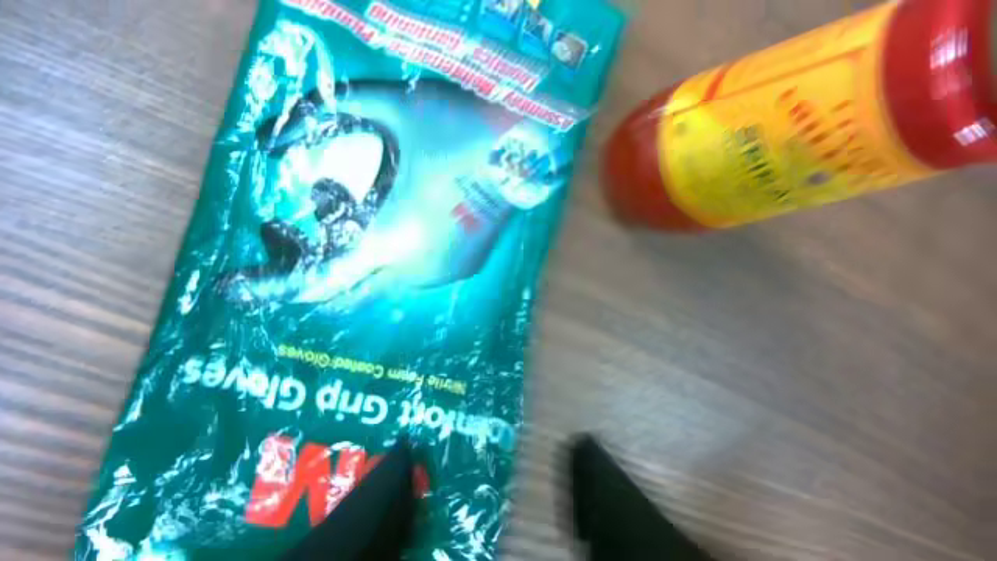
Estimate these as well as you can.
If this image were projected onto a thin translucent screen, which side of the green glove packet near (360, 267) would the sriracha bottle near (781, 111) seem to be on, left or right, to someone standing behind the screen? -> left
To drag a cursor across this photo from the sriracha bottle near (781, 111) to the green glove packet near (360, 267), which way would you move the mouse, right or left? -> left
